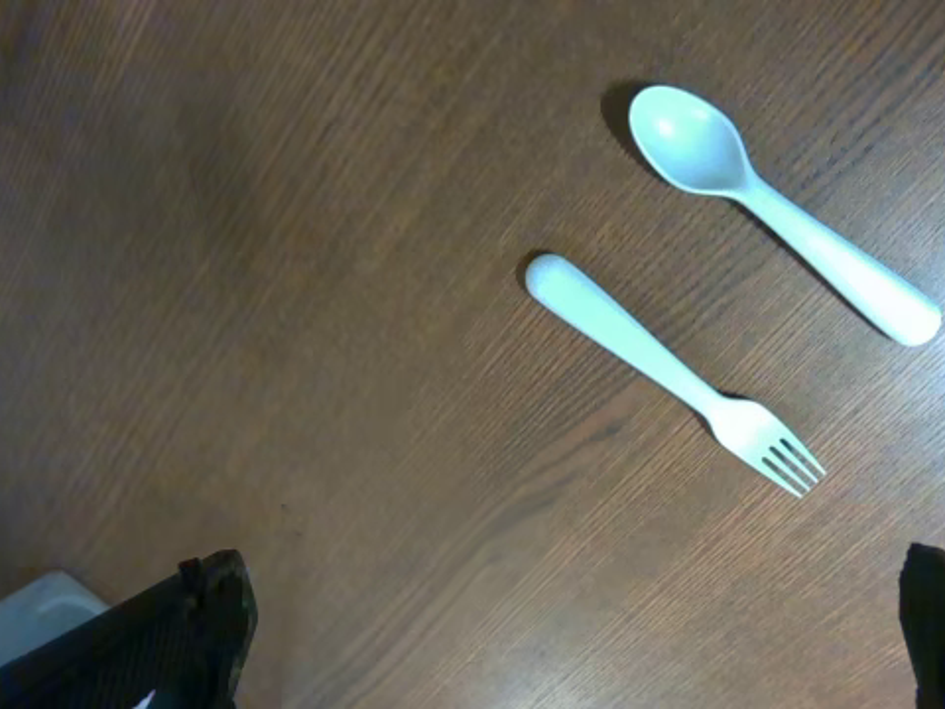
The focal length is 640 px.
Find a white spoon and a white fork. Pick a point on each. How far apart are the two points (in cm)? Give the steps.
White spoon: at (686, 134), depth ≈ 25.7 cm
White fork: at (747, 426), depth ≈ 29.2 cm
Difference across the image ≈ 12.6 cm
Depth difference = 29.2 - 25.7 = 3.5 cm
Distance = √(difference across the image² + depth difference²) = √(12.6² + 3.5²) = 13.1 cm
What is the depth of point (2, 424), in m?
0.339
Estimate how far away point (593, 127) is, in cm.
26.8
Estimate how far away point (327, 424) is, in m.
0.318
